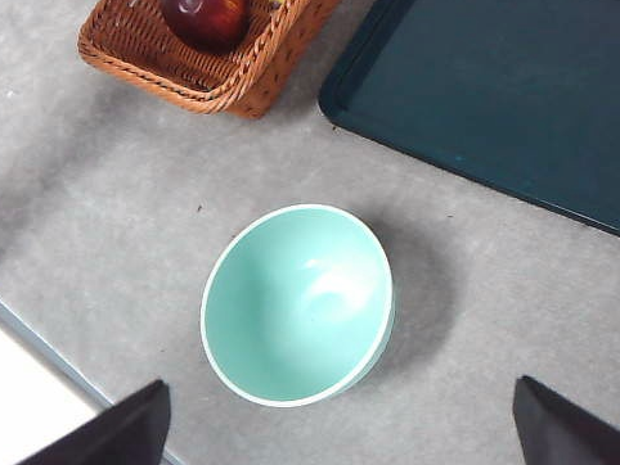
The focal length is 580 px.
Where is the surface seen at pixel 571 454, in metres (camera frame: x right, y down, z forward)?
(0.043, 0.037, 0.092)

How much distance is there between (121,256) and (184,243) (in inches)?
2.32

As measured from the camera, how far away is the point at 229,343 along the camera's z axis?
34.8 cm

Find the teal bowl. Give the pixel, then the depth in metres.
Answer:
[296, 305], 0.388 metres

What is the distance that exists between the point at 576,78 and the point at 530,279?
136 millimetres

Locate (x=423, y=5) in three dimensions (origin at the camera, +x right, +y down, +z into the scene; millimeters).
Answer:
(86, -171, 442)

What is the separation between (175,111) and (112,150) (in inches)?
2.67

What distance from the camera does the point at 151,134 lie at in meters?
0.514

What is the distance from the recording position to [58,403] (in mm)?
441

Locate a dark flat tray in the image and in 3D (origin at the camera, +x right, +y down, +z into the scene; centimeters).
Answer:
(538, 86), at (14.9, -9.5, 37.6)

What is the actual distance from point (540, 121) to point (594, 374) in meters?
0.161

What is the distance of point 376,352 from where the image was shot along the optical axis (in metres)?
0.311

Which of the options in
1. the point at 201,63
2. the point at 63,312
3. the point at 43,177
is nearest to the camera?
the point at 63,312

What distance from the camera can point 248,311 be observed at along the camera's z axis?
1.241ft

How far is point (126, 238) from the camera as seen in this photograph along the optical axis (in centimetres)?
47.9

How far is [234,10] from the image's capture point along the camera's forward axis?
472mm

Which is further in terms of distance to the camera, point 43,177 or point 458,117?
point 43,177

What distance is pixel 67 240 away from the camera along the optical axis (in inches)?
19.89

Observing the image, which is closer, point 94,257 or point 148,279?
point 148,279
